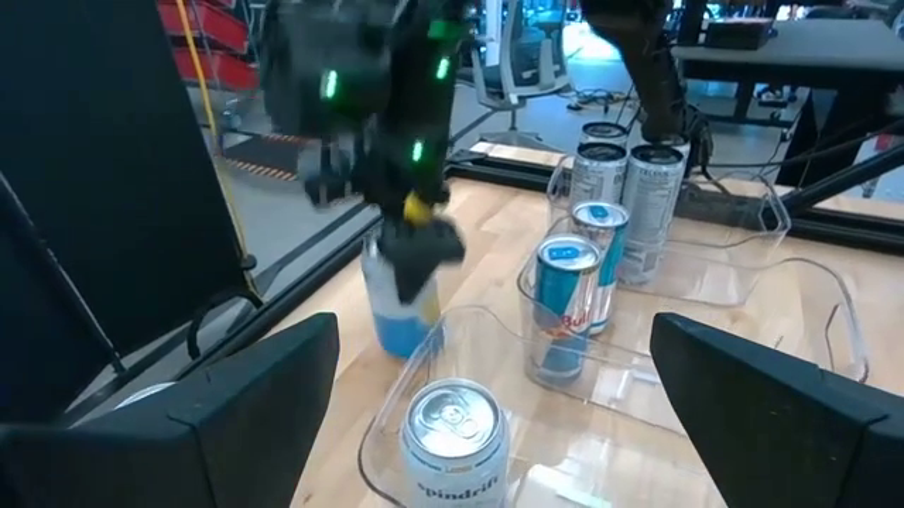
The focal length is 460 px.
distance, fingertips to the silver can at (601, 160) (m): 0.426
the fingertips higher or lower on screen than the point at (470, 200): lower
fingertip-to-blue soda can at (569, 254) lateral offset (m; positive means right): 0.083
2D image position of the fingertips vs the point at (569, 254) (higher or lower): lower
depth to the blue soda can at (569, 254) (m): 0.377
